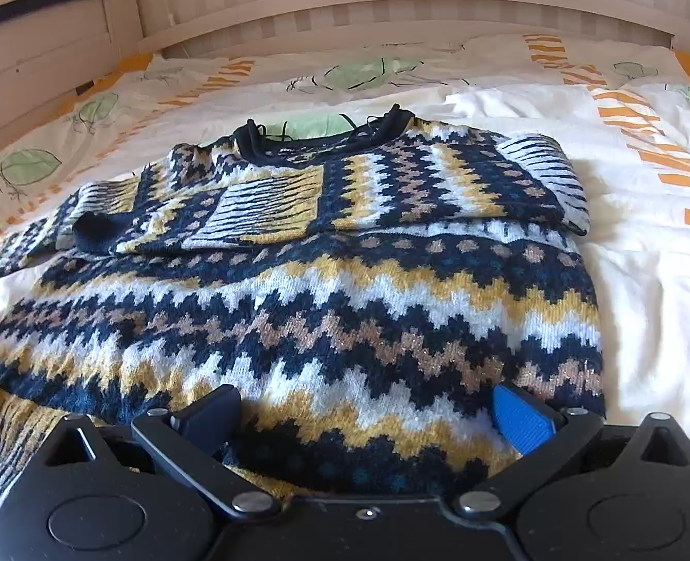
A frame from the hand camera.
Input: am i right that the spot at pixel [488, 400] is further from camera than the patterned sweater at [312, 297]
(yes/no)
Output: no
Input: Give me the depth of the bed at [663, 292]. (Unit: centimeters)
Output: about 14.5 centimeters
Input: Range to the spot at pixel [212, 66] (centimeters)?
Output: about 92.5 centimeters
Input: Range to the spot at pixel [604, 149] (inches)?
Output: about 11.1 inches
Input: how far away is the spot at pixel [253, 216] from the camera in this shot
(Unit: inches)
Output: about 9.9 inches
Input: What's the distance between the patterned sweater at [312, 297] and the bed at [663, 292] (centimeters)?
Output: about 17.3 centimeters
